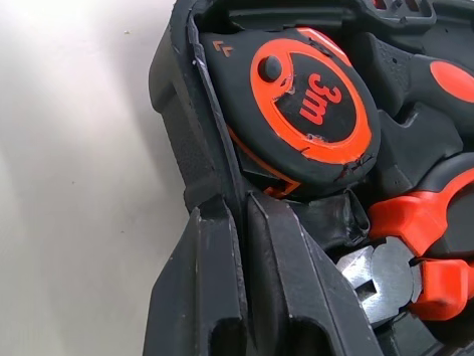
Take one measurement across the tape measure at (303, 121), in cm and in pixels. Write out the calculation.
Physical span ≈ 5.2 cm
Edge pixels: (272, 32), (328, 192)
Span in pixels = sqrt((328 - 272)^2 + (192 - 32)^2) = 170 px
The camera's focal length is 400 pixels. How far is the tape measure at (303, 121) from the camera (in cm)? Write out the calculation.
Depth = focal length * physical span / span in pixels = 400 * 5.2 / 170 = 12.2 cm
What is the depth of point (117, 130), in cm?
13.1
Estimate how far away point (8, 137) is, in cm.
11.8
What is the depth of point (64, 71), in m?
0.13
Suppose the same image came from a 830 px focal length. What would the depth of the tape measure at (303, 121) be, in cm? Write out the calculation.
Depth = focal length * physical span / span in pixels = 830 * 5.2 / 170 = 25.4 cm
